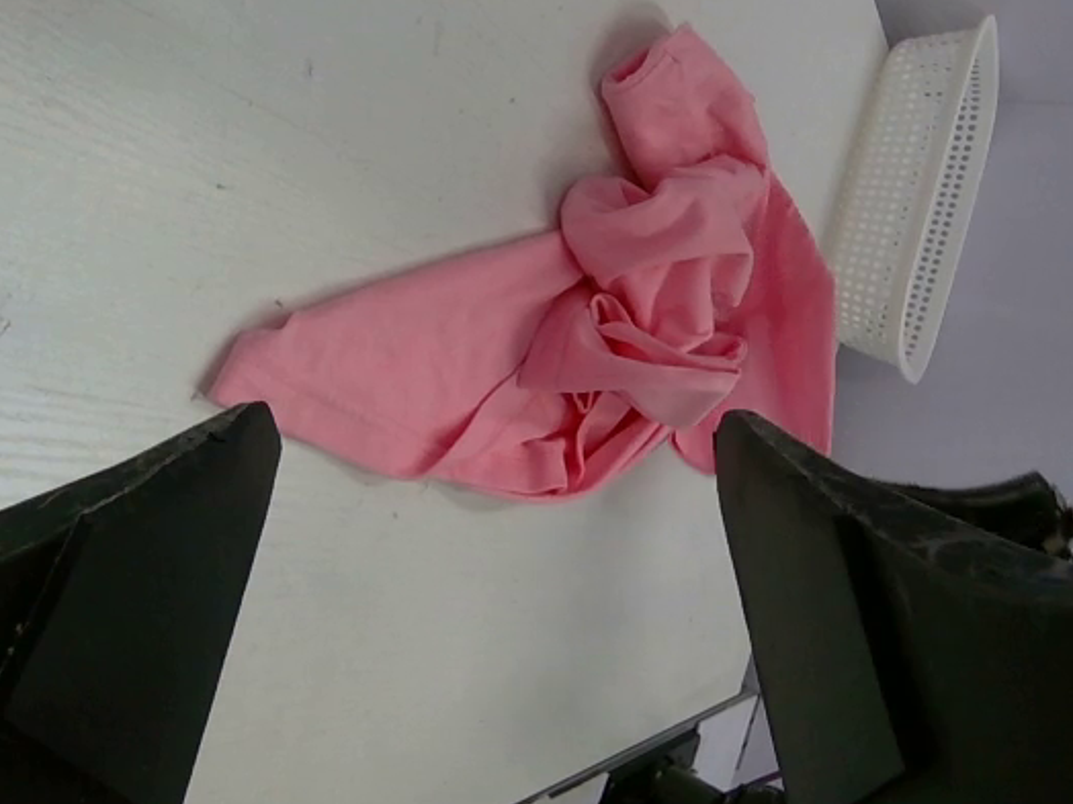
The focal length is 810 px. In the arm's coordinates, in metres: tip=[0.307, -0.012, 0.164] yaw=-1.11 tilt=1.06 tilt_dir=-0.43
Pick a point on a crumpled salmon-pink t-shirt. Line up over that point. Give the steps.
Crumpled salmon-pink t-shirt: pixel (639, 328)
Where the gripper would land: (95, 306)
Error right in the image ≈ 0.236 m
Error up in the image ≈ -0.055 m
Image right, in the arm's axes = (cos(yaw), sin(yaw)) = (cos(-1.11), sin(-1.11)) = (0.445, -0.896)
Image up, in the arm's axes = (-sin(yaw), cos(yaw)) = (0.896, 0.445)
Move = error right × image right + error up × image up = 0.236 × (0.445, -0.896) + (-0.055) × (0.896, 0.445) = (0.056, -0.236) m
New position = tip + move = (0.307, -0.012) + (0.056, -0.236) = (0.363, -0.248) m
Distance to move = √(0.056² + (-0.236)²) = 0.243 m
Lined up before moving (within 0.02 m)? 0.243 ≥ 0.02, so no
